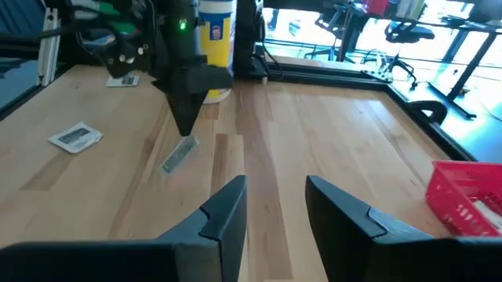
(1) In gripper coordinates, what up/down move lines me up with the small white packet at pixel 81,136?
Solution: 6.4 cm down
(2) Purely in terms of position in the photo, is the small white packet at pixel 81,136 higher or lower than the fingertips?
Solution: higher
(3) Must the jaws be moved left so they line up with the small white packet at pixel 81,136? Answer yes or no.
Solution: yes
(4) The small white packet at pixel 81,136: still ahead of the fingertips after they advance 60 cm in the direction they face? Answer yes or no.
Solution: no
